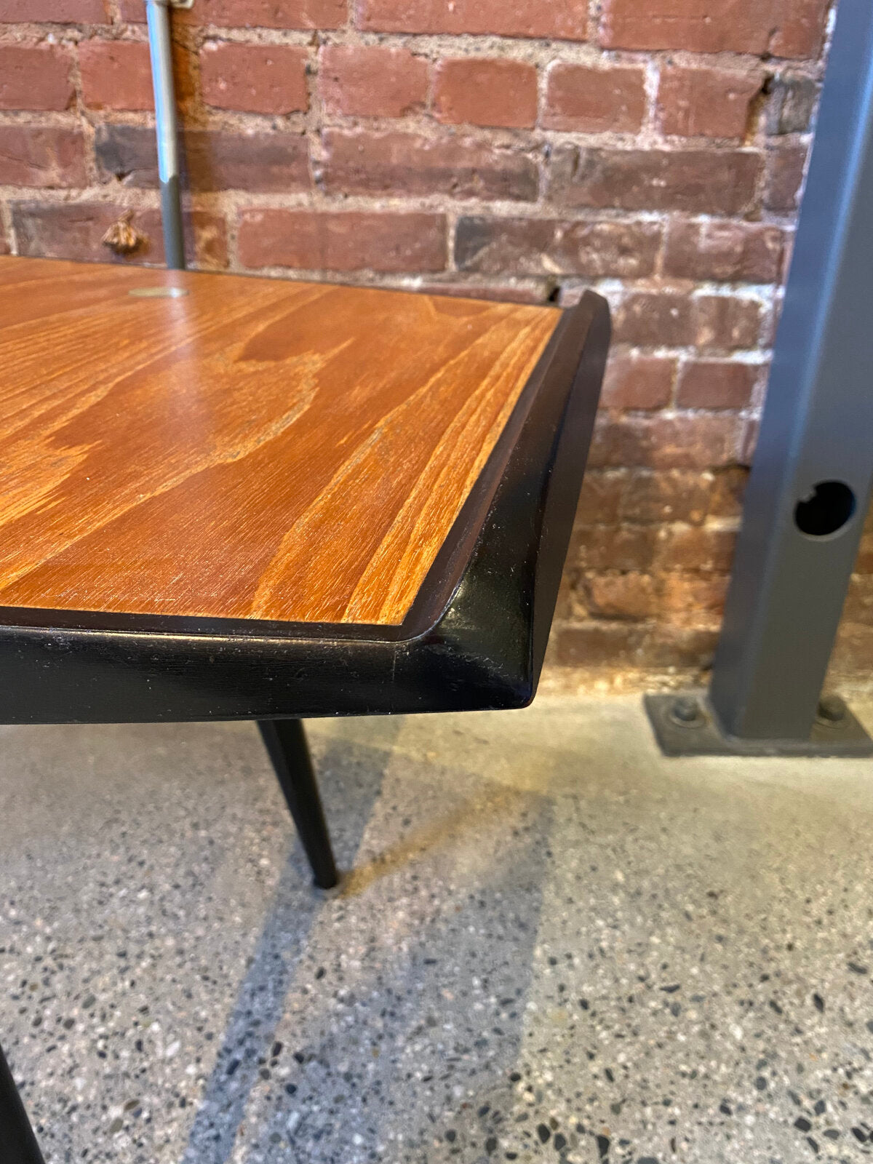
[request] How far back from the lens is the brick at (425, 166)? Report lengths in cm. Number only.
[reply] 104.3
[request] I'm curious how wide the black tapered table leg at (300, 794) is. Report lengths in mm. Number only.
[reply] 30
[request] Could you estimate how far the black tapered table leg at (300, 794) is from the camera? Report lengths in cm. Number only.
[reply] 96.0
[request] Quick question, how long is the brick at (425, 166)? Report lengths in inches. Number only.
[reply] 8.2
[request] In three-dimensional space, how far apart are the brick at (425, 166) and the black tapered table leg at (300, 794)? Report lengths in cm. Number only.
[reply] 61.6
